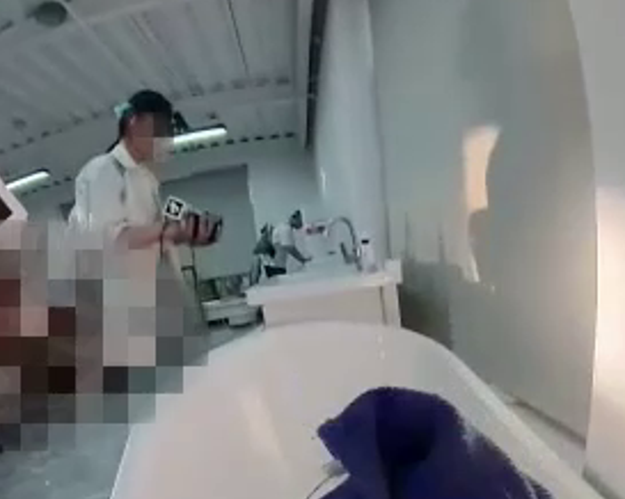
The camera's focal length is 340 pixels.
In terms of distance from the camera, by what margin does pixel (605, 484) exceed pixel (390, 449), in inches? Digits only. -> 6.8
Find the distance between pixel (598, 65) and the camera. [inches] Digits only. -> 11.7
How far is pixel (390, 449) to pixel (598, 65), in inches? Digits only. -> 17.6
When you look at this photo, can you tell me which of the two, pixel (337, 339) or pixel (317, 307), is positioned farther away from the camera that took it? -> pixel (317, 307)
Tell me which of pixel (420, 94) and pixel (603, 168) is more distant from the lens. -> pixel (420, 94)
